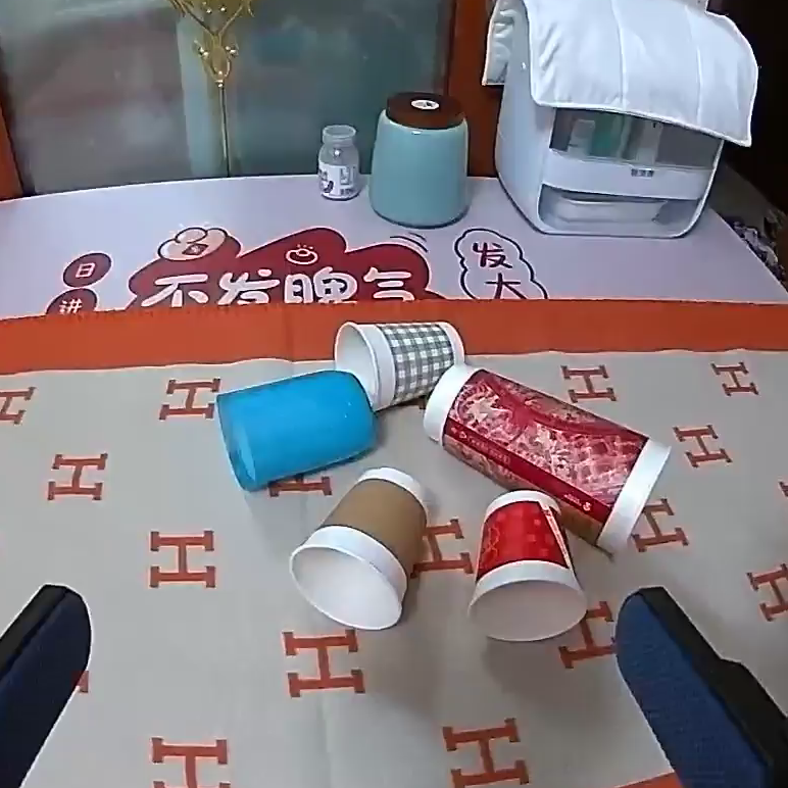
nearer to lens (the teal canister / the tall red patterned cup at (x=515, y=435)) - The tall red patterned cup
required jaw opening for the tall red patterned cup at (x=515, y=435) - 6.8 cm
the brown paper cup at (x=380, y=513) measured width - 6.3 cm
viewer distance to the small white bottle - 72.3 cm
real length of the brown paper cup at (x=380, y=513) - 10.6 cm
